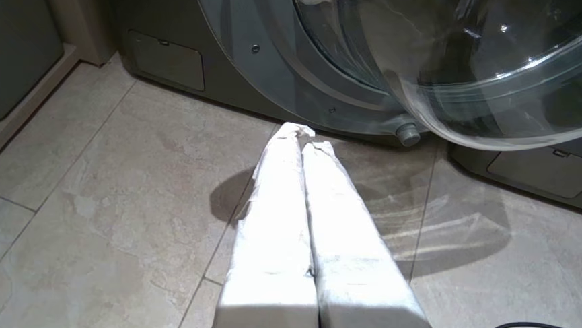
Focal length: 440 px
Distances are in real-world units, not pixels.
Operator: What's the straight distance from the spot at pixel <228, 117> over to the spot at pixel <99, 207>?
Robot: around 319 mm
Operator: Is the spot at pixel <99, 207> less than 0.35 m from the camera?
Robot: no
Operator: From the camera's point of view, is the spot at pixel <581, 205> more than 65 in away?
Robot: no
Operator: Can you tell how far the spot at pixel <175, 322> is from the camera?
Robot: around 702 mm
